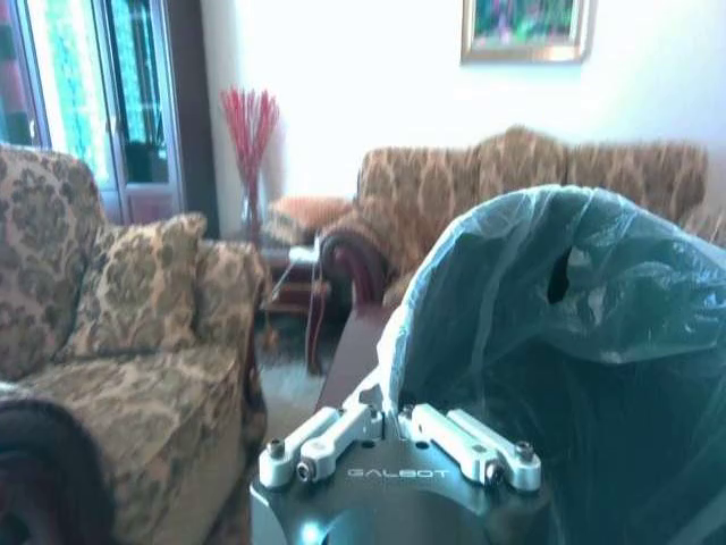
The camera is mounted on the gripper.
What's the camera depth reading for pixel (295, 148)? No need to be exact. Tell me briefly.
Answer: Somewhere near 9 ft.
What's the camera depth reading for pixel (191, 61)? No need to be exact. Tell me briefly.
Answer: Somewhere near 8 ft.
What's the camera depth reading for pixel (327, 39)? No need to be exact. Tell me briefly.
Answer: Somewhere near 8 ft.
